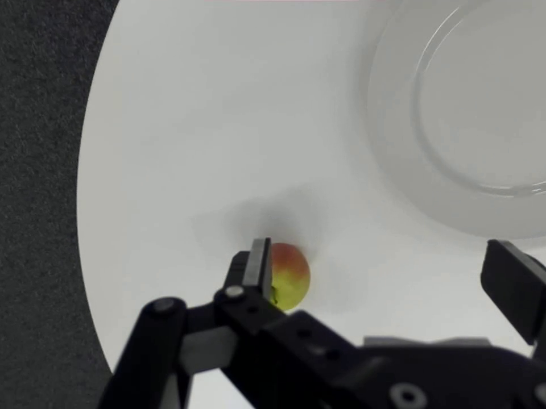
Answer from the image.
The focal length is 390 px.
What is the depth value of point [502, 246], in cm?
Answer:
14.3 centimeters
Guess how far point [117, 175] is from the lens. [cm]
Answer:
43.5 centimeters
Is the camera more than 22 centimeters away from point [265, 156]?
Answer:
Yes
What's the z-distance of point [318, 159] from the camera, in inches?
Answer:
15.0 inches
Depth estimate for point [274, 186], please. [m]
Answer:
0.400 meters
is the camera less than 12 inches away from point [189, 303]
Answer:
No
